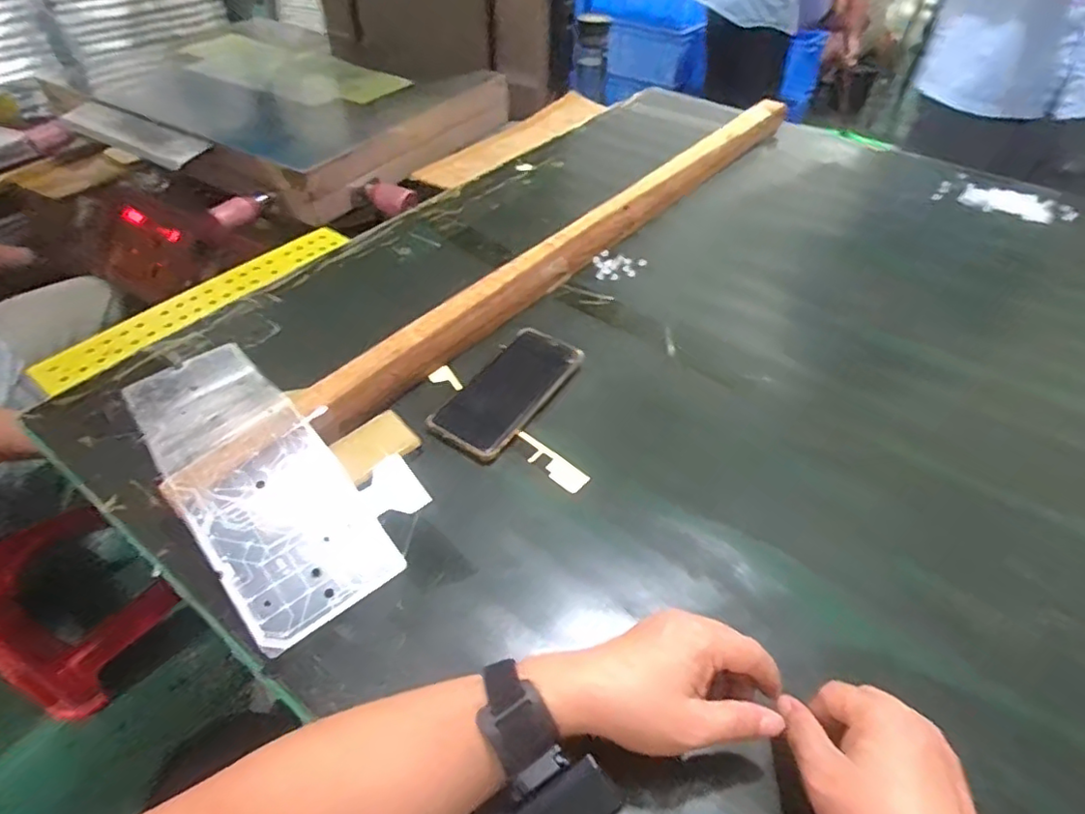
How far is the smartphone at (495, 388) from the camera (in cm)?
57.9
